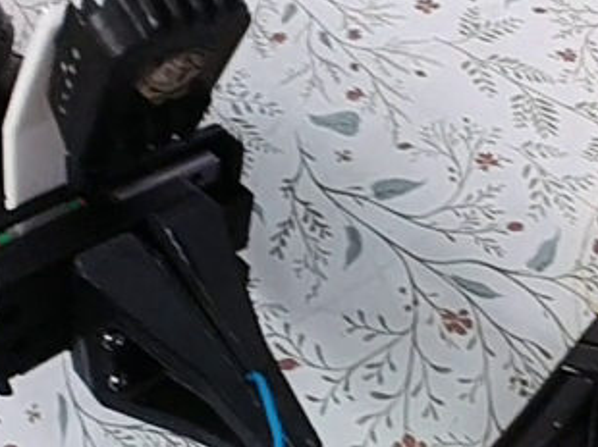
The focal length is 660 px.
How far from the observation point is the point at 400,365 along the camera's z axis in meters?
0.335

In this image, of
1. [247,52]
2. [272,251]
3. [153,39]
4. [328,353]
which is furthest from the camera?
[247,52]

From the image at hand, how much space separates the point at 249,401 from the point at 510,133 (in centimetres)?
29.4

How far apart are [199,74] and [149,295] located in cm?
5.8

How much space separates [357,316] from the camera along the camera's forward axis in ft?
1.150

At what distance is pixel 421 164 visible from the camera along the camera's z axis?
393 mm

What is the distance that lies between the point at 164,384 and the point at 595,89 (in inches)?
13.80

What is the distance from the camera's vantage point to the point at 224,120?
16.86 inches

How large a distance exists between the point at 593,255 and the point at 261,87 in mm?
238

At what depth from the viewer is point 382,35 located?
1.474ft

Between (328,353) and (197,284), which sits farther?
(328,353)

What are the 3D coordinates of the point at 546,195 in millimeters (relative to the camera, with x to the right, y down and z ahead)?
(147, -18, 373)

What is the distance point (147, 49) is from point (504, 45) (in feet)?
1.208

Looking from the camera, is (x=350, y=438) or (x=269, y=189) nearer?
(x=350, y=438)

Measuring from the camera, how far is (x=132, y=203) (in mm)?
184

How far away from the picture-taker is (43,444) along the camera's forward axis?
33.7 centimetres

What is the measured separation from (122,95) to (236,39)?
2.8 centimetres

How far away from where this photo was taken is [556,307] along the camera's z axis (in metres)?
0.339

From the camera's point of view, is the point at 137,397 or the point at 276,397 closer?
the point at 276,397

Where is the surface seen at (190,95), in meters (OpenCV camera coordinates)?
(-0.026, -0.031, 0.155)

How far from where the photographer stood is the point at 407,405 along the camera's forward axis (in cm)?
32.4

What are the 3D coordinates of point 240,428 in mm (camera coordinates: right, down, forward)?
(-16, 52, 163)

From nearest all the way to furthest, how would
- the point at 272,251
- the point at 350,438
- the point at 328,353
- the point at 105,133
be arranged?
the point at 105,133
the point at 350,438
the point at 328,353
the point at 272,251
